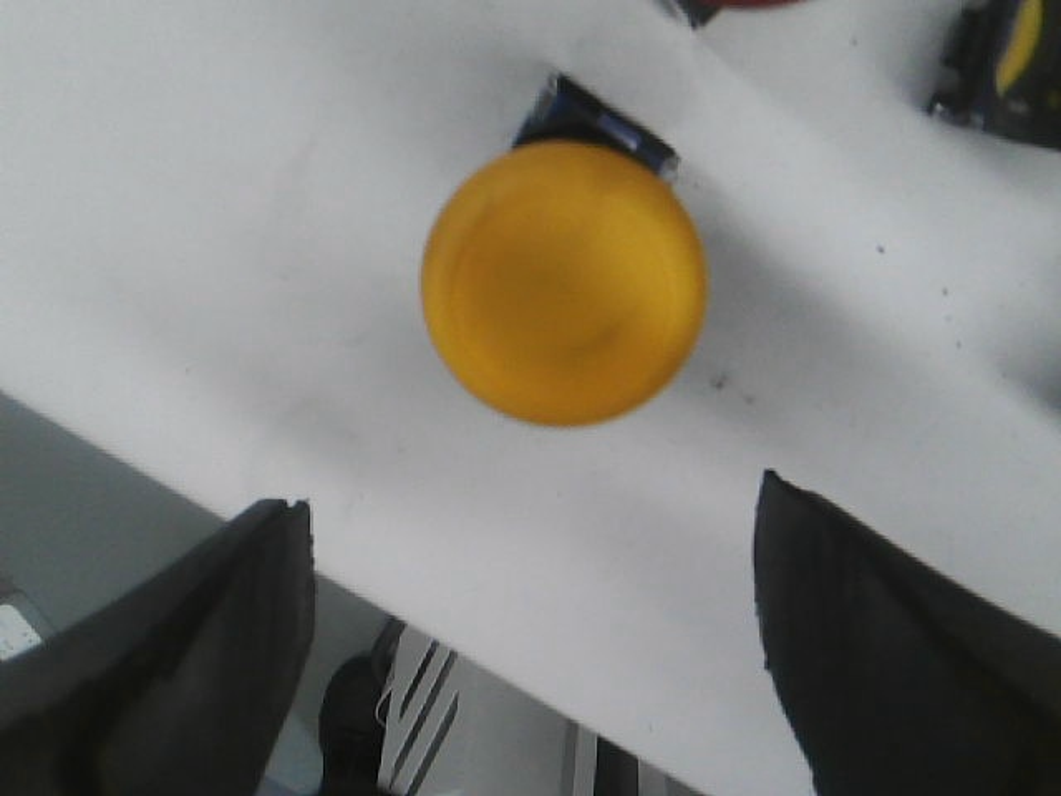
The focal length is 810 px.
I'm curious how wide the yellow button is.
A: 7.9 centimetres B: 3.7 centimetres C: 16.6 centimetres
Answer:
B
